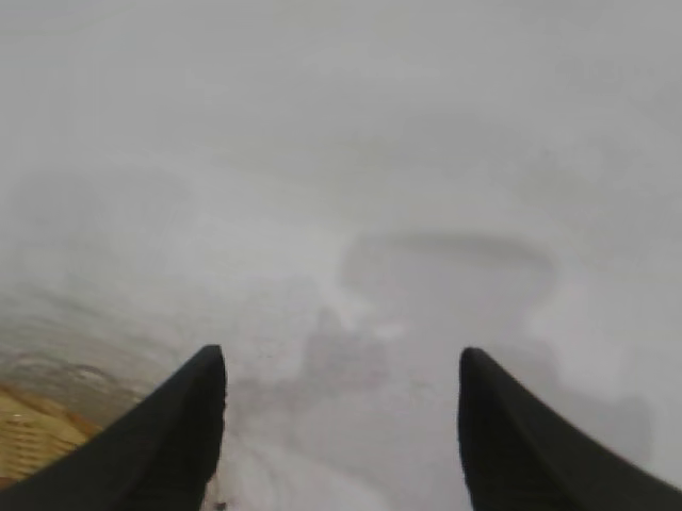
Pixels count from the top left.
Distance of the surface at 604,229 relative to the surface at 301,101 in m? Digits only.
0.152
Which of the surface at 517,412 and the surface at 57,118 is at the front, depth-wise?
surface at 517,412
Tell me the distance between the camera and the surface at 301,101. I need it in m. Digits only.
0.272
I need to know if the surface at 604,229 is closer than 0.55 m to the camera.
yep
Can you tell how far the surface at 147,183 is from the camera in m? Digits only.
0.283
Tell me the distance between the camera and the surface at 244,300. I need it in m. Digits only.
0.264
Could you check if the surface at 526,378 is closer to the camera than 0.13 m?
nope
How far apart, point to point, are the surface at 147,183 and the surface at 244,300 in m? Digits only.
0.081
